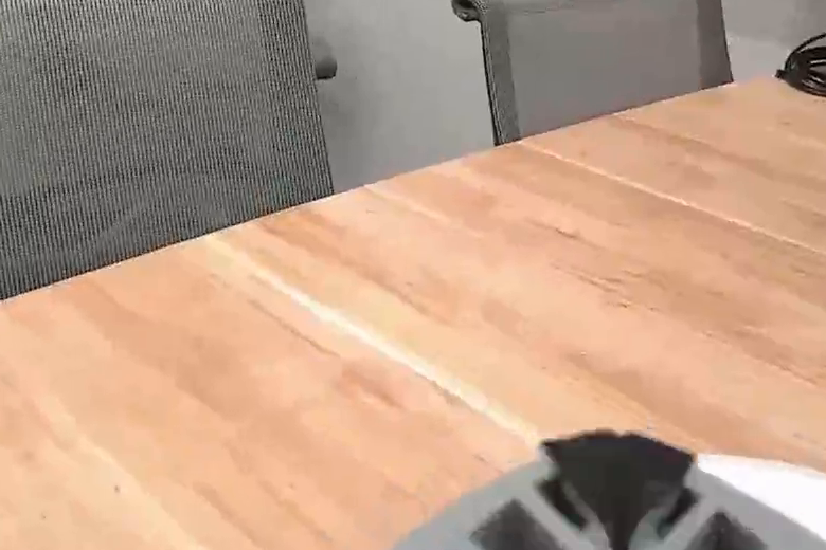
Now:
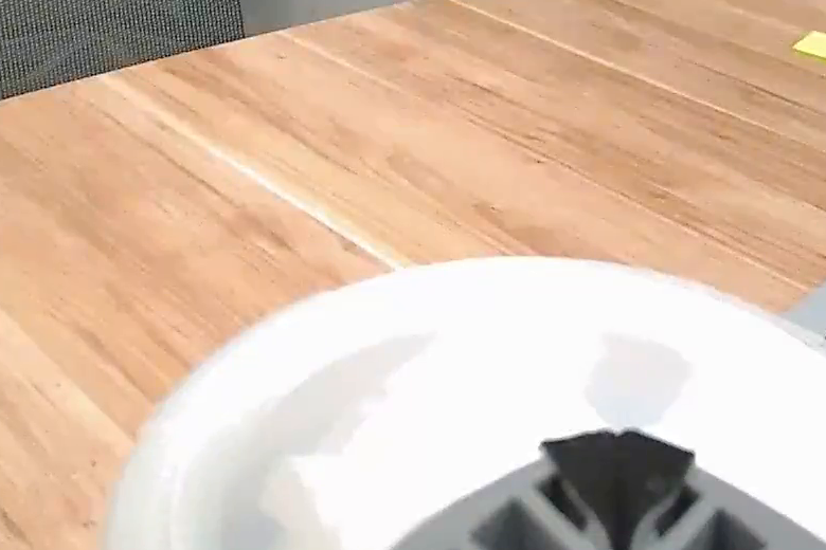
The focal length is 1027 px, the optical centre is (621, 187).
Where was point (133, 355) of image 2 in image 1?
[255, 515]
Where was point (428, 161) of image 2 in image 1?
[519, 309]
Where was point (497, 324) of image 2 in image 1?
hidden
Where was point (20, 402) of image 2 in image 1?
out of view
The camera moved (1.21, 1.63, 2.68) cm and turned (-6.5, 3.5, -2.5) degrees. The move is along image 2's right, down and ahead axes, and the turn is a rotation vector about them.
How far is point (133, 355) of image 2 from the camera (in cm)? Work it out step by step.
Match in image 1: (255, 515)
Lens distortion: too large to triangulate
Depth ≈ 44.7 cm
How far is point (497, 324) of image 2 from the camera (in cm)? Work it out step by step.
Match in image 1: hidden, so can't triangulate
Depth ≈ 14.4 cm
